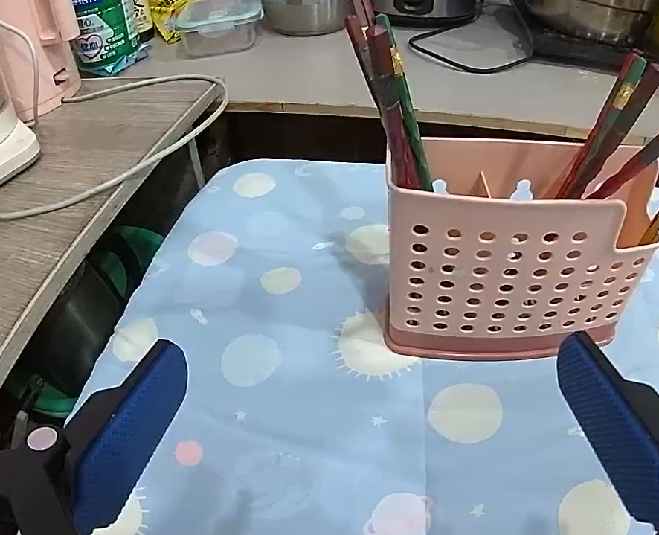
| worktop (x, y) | (291, 436) |
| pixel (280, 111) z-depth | 55.7 cm. |
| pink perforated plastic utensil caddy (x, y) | (505, 277) |
